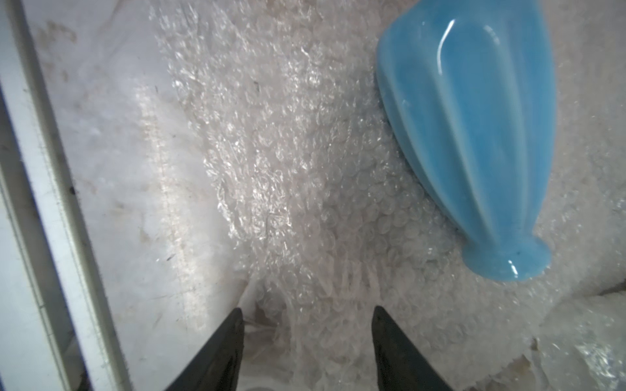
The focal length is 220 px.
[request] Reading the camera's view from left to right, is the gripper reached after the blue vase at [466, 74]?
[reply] no
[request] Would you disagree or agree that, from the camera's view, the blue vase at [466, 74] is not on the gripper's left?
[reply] agree
